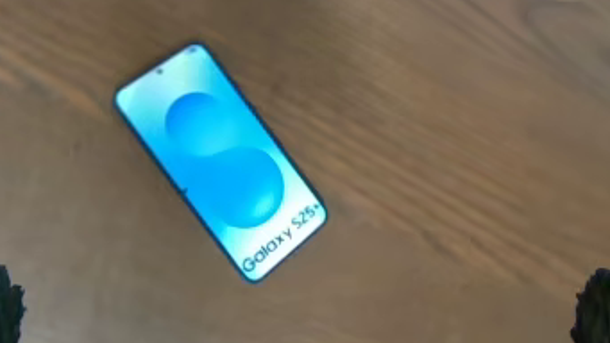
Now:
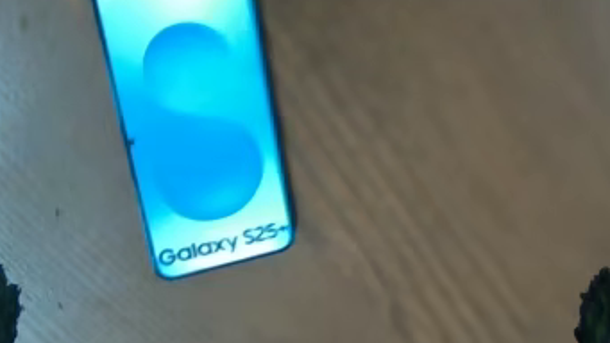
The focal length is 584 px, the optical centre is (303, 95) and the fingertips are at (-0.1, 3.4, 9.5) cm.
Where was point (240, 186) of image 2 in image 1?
[272, 189]
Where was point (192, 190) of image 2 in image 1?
[241, 206]
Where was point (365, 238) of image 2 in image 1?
[375, 193]
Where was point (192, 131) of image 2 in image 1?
[221, 165]
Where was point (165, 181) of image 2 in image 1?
[221, 208]
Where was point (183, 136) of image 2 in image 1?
[218, 171]
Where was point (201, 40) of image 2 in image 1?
[198, 102]
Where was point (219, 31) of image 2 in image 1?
[206, 92]
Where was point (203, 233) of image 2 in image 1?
[264, 234]
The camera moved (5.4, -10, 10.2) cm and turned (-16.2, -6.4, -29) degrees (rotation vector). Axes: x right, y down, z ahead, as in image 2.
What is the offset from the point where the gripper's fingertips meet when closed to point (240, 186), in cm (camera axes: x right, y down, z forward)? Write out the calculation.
Same point in image 1: (272, 189)
Lens distortion: small
Corrected for the turn = (272, 189) rotated by (16.2, 6.4, 29) degrees = (335, 19)
Parallax in y = 19 - 186 = -167 px
Pixels from centre = 19 - 95 = -76 px
Depth = (focal length * move down - pixels from centre * move ahead) / parallax = (584 * (-10) - (-76) * 10.2) / (-167) = (-5840 - (-775.2)) / (-167) = -5064.8 / (-167) = 30.3 cm
Right of the camera = (x - centre x) * depth / focal length = (240 - 303) * 30.3 / 584 = -3.3 cm
Down from the camera = (y - centre y) * depth / focal length = (186 - 95) * 30.3 / 584 = 4.7 cm
From the fingertips = (right, down, depth) - fingertips = (-3.3, 4.7, 30.3) - (-0.1, 3.4, 9.5) = (-3.2, 1.3, 20.8) cm
Between the fingers? no
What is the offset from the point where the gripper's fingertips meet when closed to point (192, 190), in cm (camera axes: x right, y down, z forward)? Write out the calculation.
Same point in image 1: (241, 206)
Lens distortion: small
Corrected for the turn = (241, 206) rotated by (16.2, 6.4, 29) degrees = (300, 19)
Parallax in y = 19 - 190 = -171 px
Pixels from centre = 19 - 95 = -76 px
Depth = (focal length * move down - pixels from centre * move ahead) / parallax = (584 * (-10) - (-76) * 10.2) / (-171) = (-5840 - (-775.2)) / (-171) = -5064.8 / (-171) = 29.6 cm
Right of the camera = (x - centre x) * depth / focal length = (192 - 303) * 29.6 / 584 = -5.6 cm
Down from the camera = (y - centre y) * depth / focal length = (190 - 95) * 29.6 / 584 = 4.8 cm
From the fingertips = (right, down, depth) - fingertips = (-5.6, 4.8, 29.6) - (-0.1, 3.4, 9.5) = (-5.5, 1.4, 20.1) cm
Between the fingers? no
